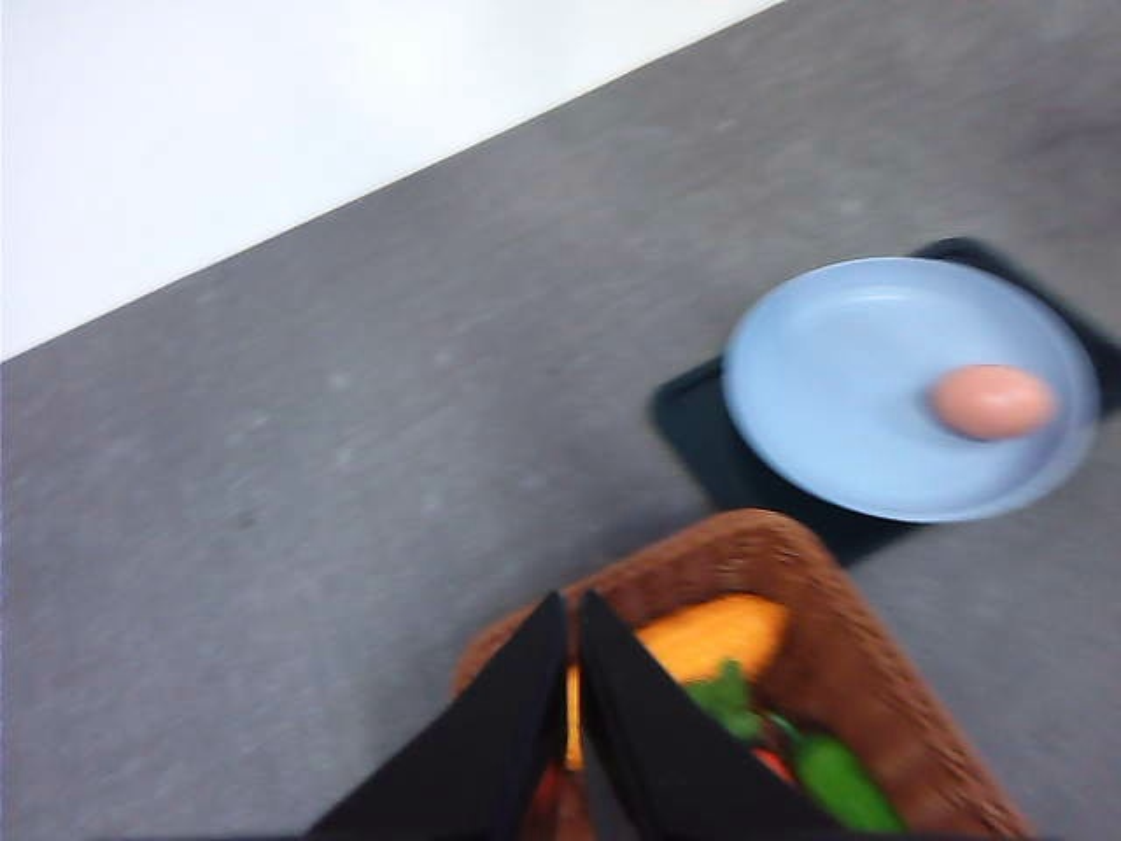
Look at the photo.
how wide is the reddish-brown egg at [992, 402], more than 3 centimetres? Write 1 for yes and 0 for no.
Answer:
1
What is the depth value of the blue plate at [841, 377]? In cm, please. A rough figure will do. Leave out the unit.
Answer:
53
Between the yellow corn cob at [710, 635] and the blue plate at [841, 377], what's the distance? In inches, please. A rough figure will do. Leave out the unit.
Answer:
9
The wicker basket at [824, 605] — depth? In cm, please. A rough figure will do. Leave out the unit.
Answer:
40
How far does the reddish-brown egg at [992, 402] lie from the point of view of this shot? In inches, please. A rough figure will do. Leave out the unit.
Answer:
18
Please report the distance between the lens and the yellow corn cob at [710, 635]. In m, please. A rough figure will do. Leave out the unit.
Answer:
0.39
